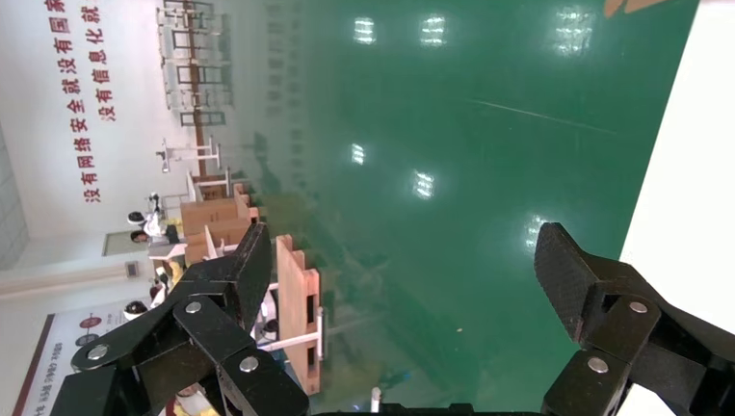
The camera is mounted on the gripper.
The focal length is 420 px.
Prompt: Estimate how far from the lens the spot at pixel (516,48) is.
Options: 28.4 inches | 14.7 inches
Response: 14.7 inches

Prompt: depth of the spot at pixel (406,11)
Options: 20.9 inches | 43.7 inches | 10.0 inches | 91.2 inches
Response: 20.9 inches

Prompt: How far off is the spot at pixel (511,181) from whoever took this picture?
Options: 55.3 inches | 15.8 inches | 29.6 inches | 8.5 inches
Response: 15.8 inches

